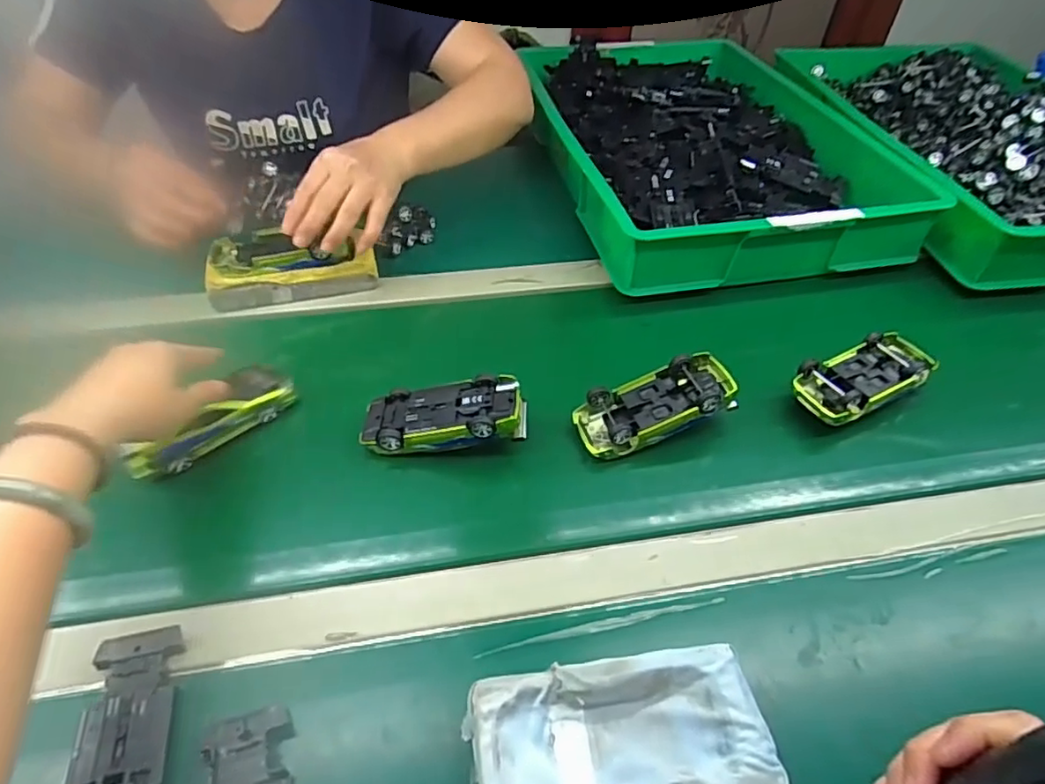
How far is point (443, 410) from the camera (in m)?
0.475
